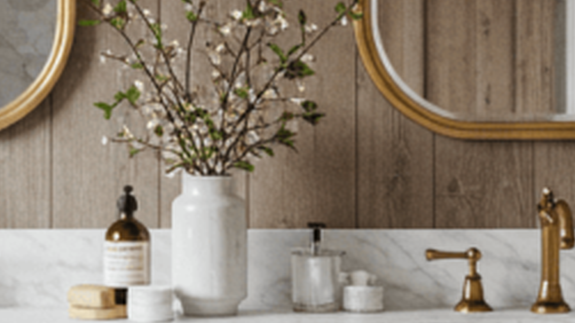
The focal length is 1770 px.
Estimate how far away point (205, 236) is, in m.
2.447
